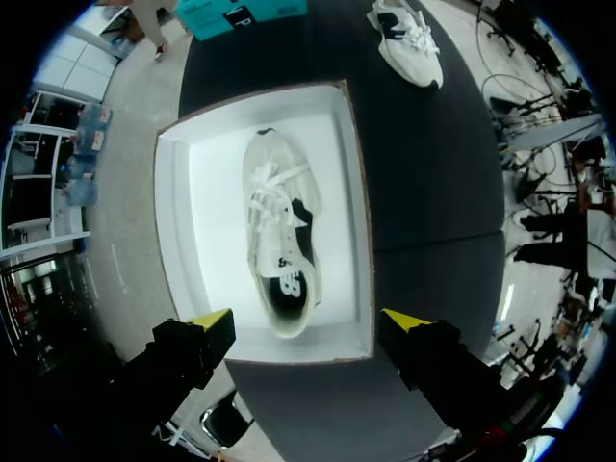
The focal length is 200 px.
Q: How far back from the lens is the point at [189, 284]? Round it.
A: Approximately 0.30 m
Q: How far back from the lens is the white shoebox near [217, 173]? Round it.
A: Approximately 0.32 m
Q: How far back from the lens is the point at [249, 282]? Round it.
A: Approximately 0.34 m
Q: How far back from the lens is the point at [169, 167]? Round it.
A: Approximately 0.26 m
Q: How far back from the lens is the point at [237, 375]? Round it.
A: Approximately 0.38 m
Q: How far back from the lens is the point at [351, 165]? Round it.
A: Approximately 0.25 m
